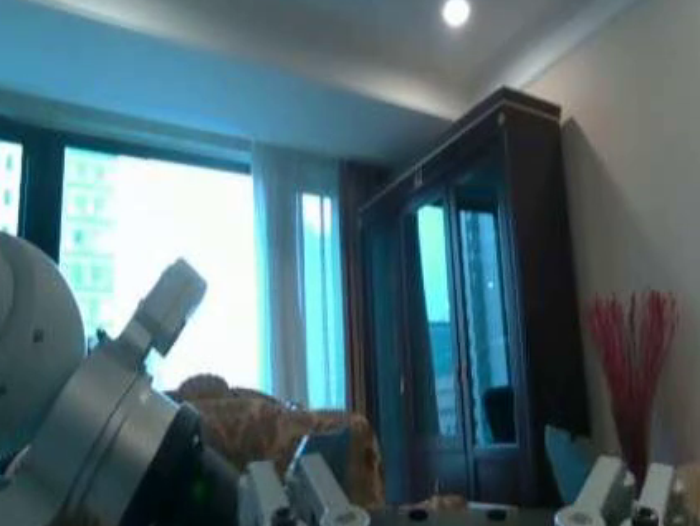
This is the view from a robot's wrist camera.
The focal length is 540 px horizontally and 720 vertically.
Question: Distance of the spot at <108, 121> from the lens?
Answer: 3.48 m

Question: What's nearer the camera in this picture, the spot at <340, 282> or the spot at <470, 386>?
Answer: The spot at <470, 386>

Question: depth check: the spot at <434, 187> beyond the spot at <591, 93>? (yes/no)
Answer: Yes

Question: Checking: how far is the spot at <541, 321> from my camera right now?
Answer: 2.41 m

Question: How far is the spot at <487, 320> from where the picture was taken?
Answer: 2.60 m

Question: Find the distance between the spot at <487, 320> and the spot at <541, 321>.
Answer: 0.29 m

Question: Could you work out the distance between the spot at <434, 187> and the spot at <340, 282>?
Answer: 1.03 m

